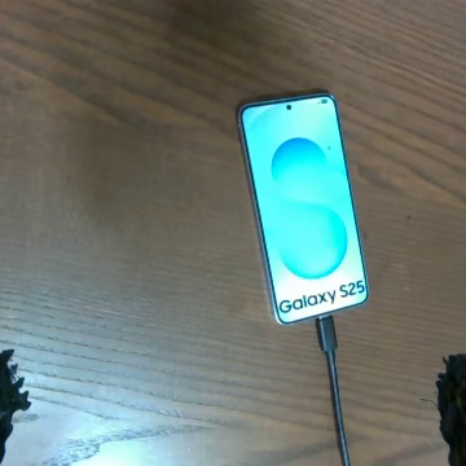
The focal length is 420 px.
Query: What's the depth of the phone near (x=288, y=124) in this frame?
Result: 274 mm.
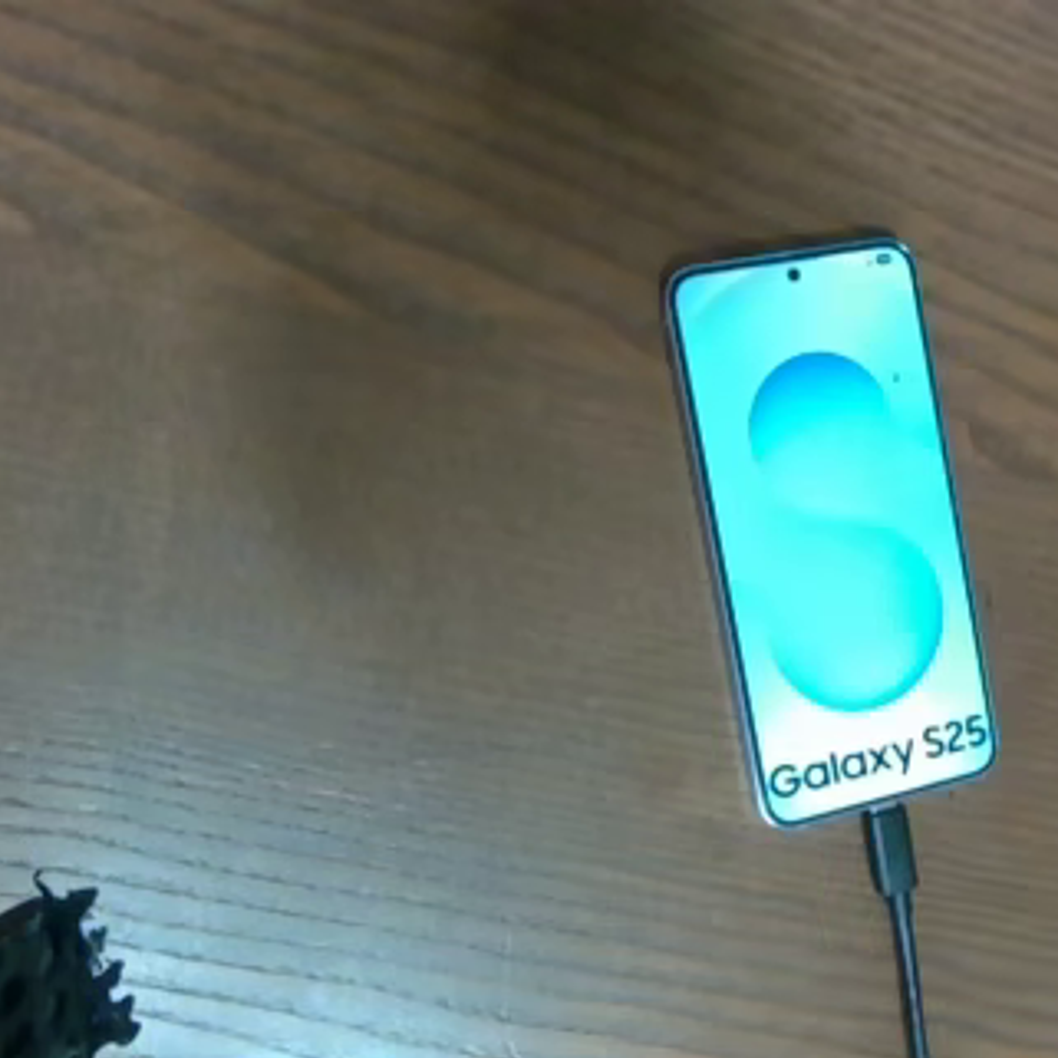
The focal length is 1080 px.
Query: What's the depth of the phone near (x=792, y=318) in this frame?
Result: 274 mm.
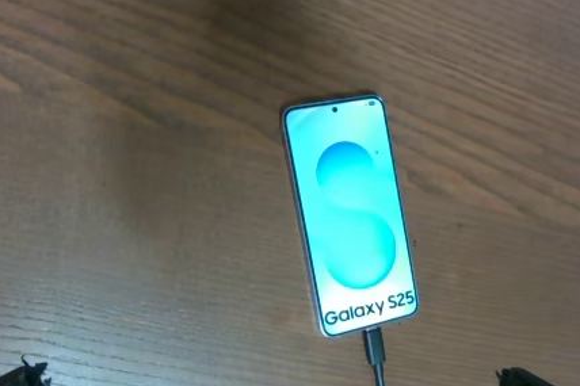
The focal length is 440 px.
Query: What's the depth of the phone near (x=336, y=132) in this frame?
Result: 274 mm.
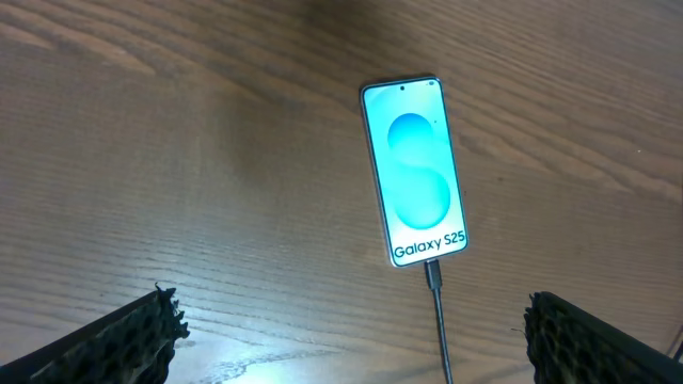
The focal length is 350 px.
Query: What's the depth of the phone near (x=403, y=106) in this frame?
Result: 274 mm.
